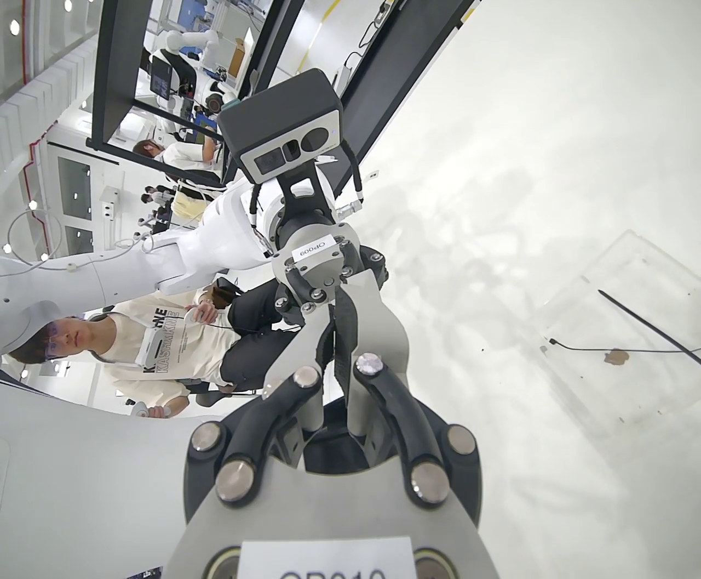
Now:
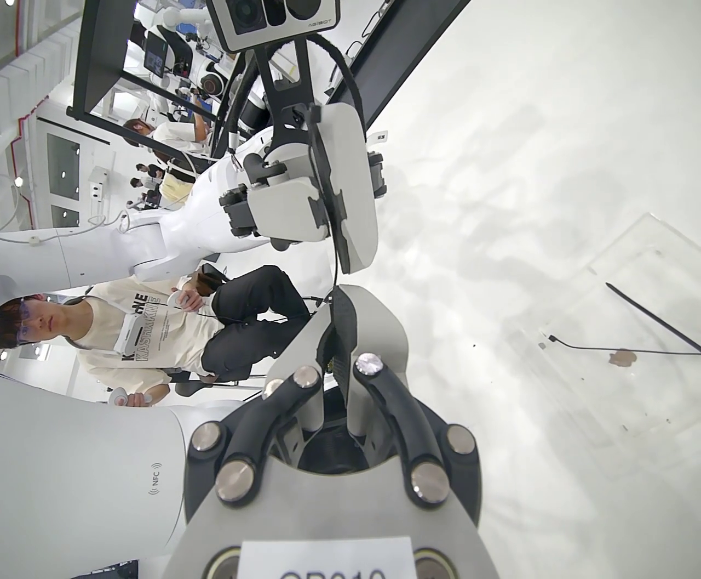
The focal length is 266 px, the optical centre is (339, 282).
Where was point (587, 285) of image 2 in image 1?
[582, 292]
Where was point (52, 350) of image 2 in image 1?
[72, 366]
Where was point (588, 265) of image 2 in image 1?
[582, 274]
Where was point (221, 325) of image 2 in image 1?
[238, 336]
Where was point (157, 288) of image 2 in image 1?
[176, 301]
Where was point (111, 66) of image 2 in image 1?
[124, 96]
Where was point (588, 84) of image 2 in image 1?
[576, 106]
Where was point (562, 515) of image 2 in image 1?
[569, 501]
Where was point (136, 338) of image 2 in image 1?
[156, 351]
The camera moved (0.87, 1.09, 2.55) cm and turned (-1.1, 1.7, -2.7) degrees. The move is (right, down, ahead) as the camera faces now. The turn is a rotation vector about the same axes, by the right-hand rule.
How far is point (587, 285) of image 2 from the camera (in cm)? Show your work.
Same point in image 1: (582, 292)
Lens distortion: too large to triangulate
Depth by eye ≈ 17.1 cm
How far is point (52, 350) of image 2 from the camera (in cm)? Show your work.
Same point in image 1: (72, 366)
Lens distortion: too large to triangulate
Depth by eye ≈ 337.8 cm
